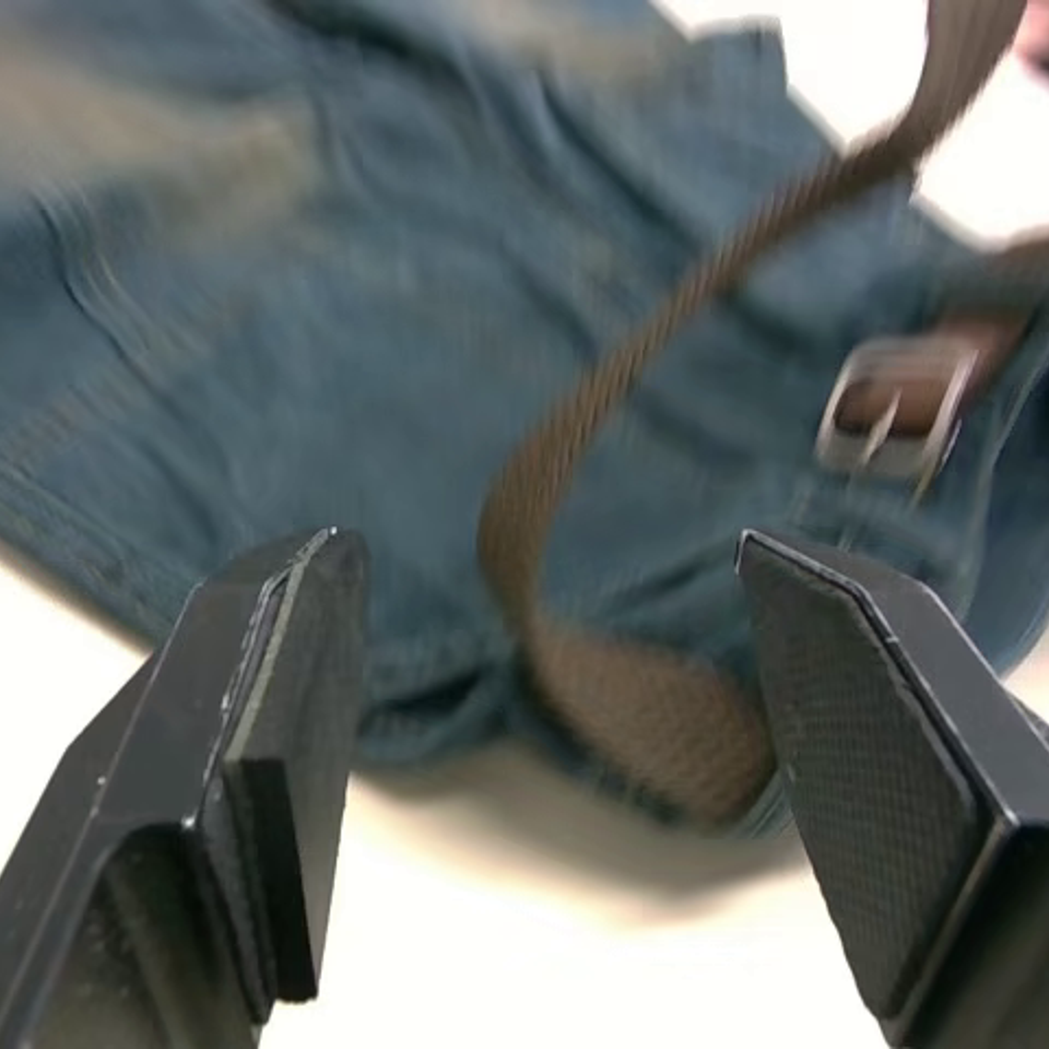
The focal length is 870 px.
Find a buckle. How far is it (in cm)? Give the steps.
Position in the image: (932, 359)
Opposite edges: (834, 388), (957, 419)
Span in pixels = √((957 − 834)² + (419 − 388)²) = 127 px
True span ≈ 4.0 cm
Depth = focal length × true span / span in pixels = 870 × 4.0 / 127 = 27.4 cm
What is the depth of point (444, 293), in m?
0.294
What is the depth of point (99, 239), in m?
0.260
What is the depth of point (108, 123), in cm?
30.1
